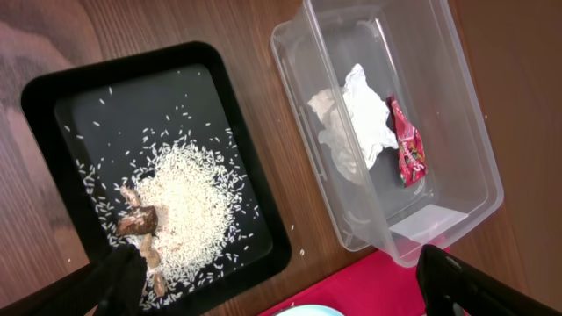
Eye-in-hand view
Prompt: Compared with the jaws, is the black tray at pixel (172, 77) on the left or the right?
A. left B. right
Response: A

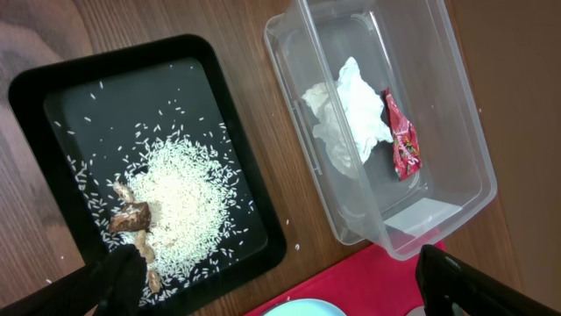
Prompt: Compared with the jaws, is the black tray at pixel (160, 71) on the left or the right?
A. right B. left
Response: B

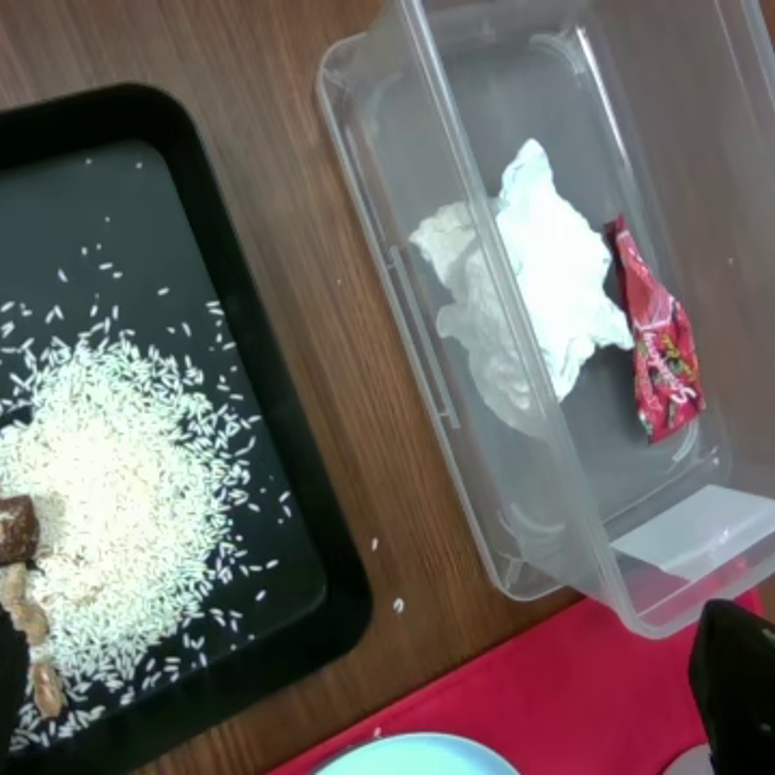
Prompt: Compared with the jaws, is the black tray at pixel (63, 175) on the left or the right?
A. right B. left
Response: B

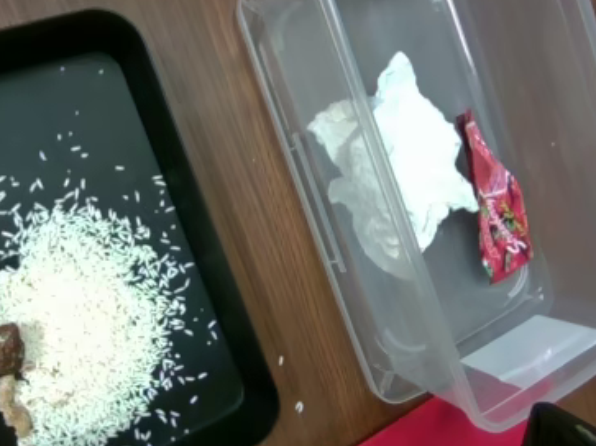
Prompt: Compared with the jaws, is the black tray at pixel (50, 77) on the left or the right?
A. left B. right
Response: A

